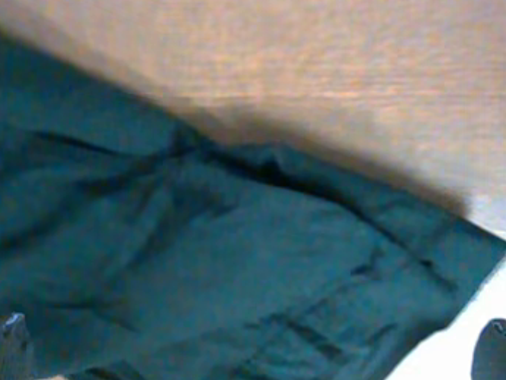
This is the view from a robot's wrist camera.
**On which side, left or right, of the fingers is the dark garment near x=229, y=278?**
left

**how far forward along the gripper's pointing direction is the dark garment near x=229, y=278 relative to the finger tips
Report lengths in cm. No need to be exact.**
22

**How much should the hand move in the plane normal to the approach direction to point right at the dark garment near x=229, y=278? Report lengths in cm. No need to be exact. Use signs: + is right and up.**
(-2, -16)

